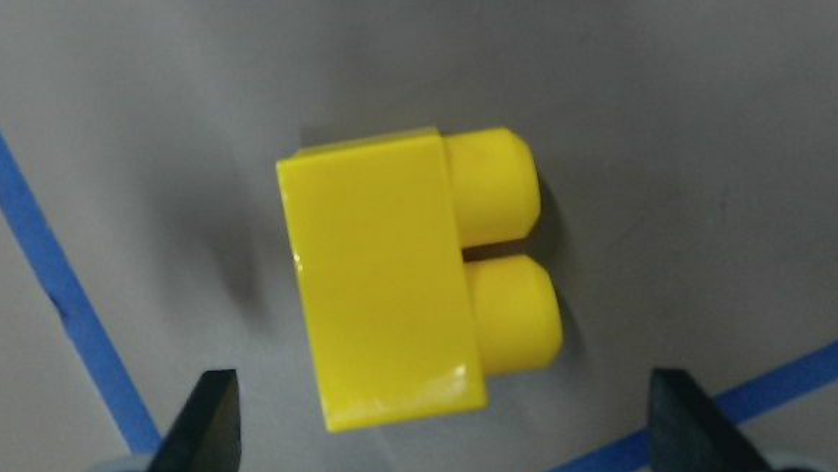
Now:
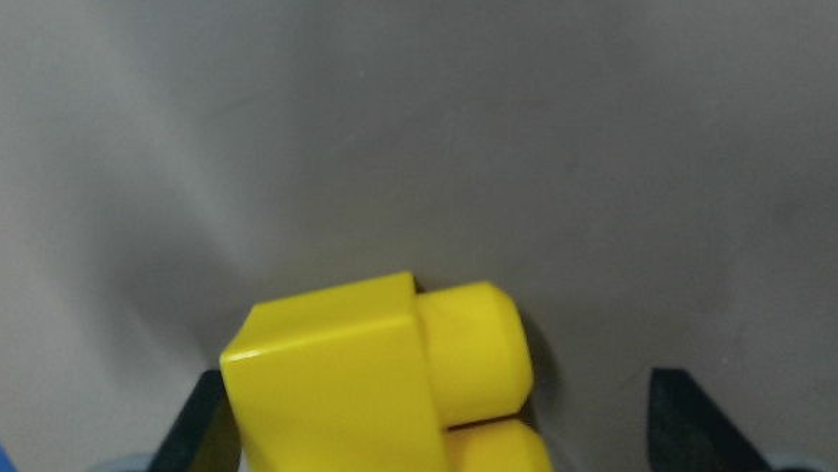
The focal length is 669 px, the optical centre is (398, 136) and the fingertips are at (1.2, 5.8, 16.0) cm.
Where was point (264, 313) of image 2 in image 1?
[310, 148]
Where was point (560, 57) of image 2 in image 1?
out of view
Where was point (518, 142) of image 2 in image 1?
[537, 15]
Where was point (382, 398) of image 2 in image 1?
[412, 211]
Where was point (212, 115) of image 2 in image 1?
out of view
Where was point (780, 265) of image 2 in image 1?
[762, 139]
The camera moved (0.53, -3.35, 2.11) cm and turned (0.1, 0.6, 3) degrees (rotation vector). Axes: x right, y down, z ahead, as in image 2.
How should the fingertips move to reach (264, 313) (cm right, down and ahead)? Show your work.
Same point in image 1: (310, 148)
Lens distortion: small
Corrected for the turn = (310, 148) rotated by (-0.1, -0.6, -3) degrees = (304, 154)
Parallax in y = 154 − 313 = -159 px
Pixels from centre = 154 − 136 = 18 px
Depth = (focal length × move down − pixels from centre × move ahead) ÷ parallax = (669 × (-3.35) − 18 × 2.11) ÷ (-159) = (-2241.15 − 37.98) ÷ (-159) = -2279.13 ÷ (-159) = 14.3 cm
Right of the camera = (x − centre x) × depth ÷ focal length = (264 − 398) × 14.3 ÷ 669 = -2.9 cm
Down from the camera = (y − centre y) × depth ÷ focal length = (313 − 136) × 14.3 ÷ 669 = 3.8 cm
Offset = (right, down, depth) − fingertips = (-2.9, 3.8, 14.3) − (1.2, 5.8, 16.0) = (-4.1, -2.0, -1.7) cm
Would the fingertips close on that exact spot? no
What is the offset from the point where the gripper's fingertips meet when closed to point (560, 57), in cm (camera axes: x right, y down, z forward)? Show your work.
Same point in image 1: out of view, so can't triangulate
Depth by eye ≈ 14.9 cm
Right of the camera = (x − centre x) × depth ÷ focal length = (560 − 398) × 14.9 ÷ 669 = 3.6 cm
Down from the camera = (y − centre y) × depth ÷ focal length = (57 − 136) × 14.9 ÷ 669 = -1.8 cm
Offset = (right, down, depth) − fingertips = (3.6, -1.8, 14.9) − (1.2, 5.8, 16.0) = (2.4, -7.6, -1.1) cm
Would the fingertips close on that exact spot? no
